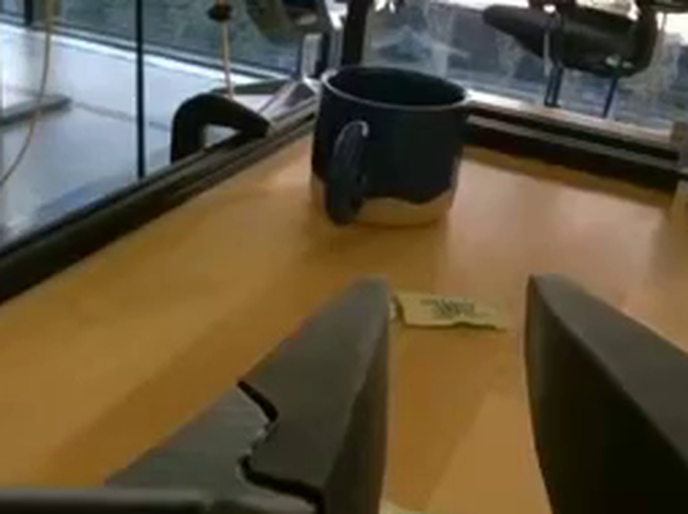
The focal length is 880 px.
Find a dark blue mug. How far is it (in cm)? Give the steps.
Location: (388, 131)
Edges: (315, 146), (461, 146)
Size in the image = 461 - 315 = 146 px
True size ≈ 9.9 cm
Distance from the camera = focal length × true size / size in the image = 880 × 9.9 / 146 = 59.7 cm
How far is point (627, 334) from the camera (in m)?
0.086
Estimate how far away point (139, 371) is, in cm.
41.1
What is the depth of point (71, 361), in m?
0.412
